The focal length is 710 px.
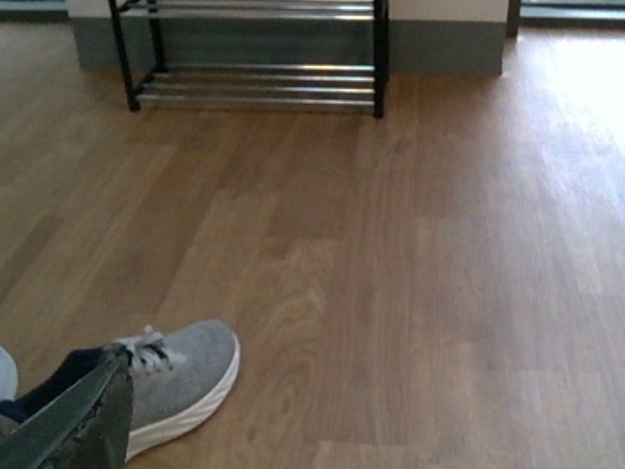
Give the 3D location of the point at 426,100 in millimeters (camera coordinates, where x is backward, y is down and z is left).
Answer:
(-1396, -266, -228)

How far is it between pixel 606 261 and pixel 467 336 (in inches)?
9.85

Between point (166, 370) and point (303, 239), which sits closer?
point (166, 370)

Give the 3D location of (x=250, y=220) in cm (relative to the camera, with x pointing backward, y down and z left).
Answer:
(-104.8, -2.1, 8.9)

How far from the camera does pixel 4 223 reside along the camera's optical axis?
3.497ft

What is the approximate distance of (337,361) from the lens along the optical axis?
31.06 inches

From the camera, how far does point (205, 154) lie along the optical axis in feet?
4.058

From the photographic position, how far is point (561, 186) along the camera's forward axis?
1.091 meters

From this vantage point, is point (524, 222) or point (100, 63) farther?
point (100, 63)

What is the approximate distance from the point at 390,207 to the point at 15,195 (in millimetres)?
584

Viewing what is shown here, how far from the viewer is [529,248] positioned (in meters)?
0.950

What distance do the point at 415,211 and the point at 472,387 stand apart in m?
0.362

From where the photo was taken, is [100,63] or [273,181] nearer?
[273,181]

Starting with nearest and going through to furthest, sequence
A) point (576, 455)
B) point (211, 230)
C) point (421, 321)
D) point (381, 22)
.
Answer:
point (576, 455) → point (421, 321) → point (211, 230) → point (381, 22)

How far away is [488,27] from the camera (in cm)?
148.7

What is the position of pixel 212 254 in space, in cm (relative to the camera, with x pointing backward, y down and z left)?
(-97.7, 2.6, 13.3)

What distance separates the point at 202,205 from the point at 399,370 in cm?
45.2

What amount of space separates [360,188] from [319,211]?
0.317ft

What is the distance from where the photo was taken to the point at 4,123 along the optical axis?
1.373 metres

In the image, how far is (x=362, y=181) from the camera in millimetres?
1138

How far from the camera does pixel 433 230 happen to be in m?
1.002

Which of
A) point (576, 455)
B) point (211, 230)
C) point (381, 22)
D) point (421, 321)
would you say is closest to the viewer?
point (576, 455)

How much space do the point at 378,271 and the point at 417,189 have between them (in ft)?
0.756
